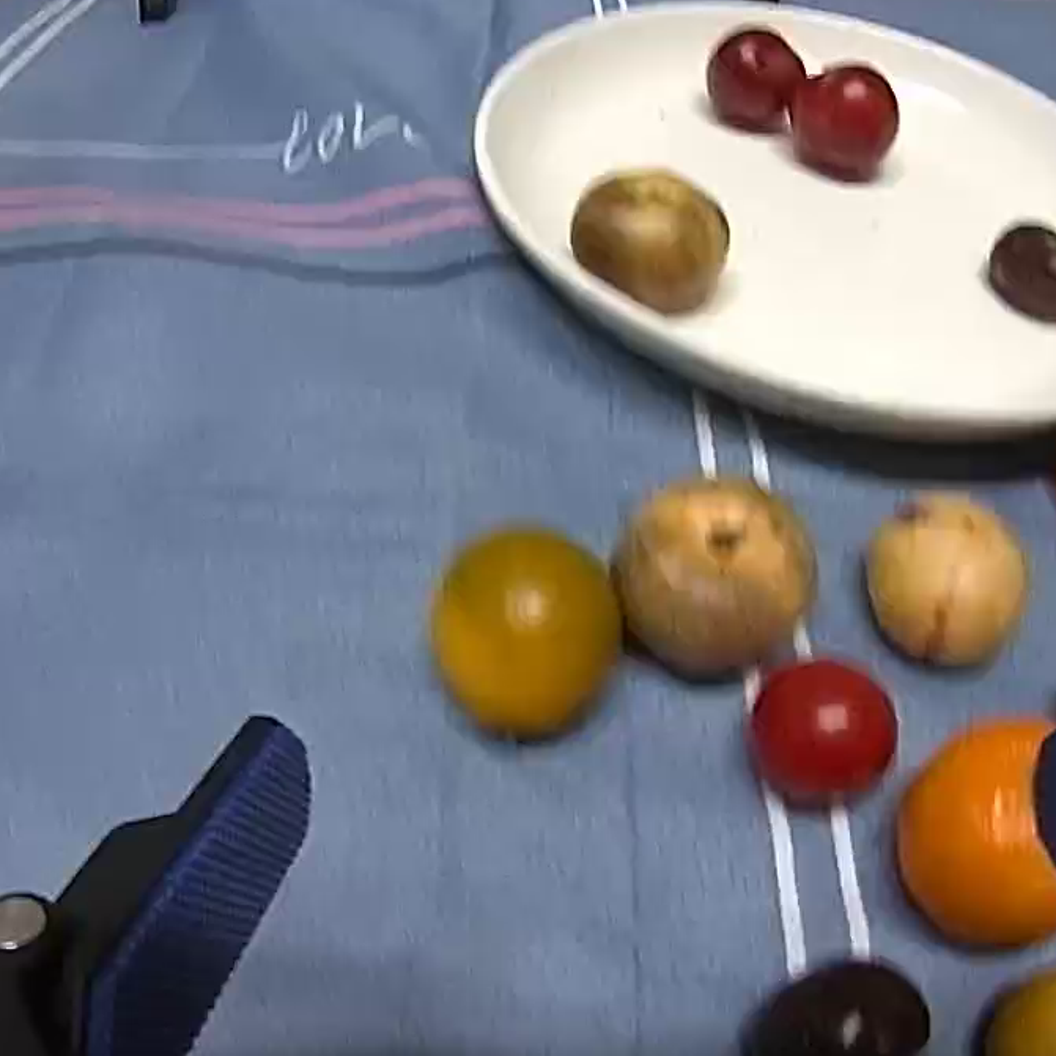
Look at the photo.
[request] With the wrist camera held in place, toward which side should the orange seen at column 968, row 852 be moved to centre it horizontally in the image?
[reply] left
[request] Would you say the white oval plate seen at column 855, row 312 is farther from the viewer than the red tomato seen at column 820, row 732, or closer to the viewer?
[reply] farther
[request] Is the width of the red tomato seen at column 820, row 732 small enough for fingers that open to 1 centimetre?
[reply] No.
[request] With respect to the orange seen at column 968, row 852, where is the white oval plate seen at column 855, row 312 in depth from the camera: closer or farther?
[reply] farther
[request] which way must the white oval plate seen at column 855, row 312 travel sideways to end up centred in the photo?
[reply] left
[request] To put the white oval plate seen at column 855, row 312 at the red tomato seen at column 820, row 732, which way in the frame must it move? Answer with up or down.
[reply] down
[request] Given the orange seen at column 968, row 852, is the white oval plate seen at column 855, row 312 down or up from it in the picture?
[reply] up
